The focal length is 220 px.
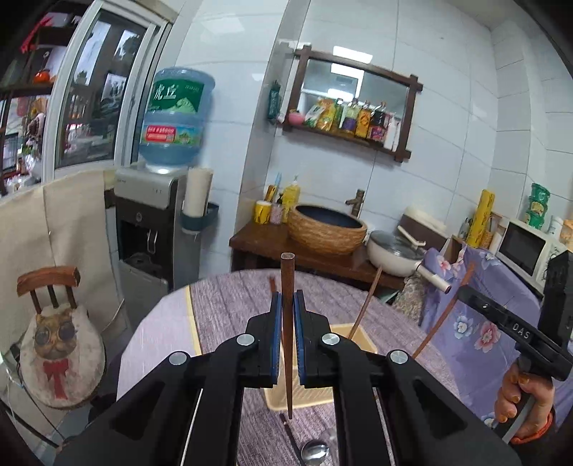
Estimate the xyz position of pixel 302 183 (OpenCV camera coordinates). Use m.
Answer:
(0.085, -0.331, 1.235)

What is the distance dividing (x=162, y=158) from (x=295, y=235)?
63.9 cm

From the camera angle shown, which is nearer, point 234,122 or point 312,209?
point 234,122

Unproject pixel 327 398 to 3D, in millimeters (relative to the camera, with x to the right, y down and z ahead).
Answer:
(73, 284, 317)

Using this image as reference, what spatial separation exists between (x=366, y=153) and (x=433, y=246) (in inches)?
24.96

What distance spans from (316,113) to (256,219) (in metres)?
0.655

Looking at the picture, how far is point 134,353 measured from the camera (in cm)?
30.5

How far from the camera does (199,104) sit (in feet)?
2.132

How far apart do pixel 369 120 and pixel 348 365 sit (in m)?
1.214

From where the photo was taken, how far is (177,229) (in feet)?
2.474

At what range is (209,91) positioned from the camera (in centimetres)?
66.7

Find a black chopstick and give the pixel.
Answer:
(289, 364)

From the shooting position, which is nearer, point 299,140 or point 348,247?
point 348,247

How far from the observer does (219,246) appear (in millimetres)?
1004

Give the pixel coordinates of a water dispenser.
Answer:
(150, 229)

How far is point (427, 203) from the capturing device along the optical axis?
3.767 ft

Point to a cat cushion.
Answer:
[57, 348]

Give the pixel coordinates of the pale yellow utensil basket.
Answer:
[361, 333]

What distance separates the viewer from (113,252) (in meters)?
0.761

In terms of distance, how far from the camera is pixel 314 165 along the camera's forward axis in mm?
1191

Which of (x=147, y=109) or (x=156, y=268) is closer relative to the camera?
(x=147, y=109)

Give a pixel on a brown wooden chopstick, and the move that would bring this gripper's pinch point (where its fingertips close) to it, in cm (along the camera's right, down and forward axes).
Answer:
[287, 272], offset (0.0, -1.9, -2.0)
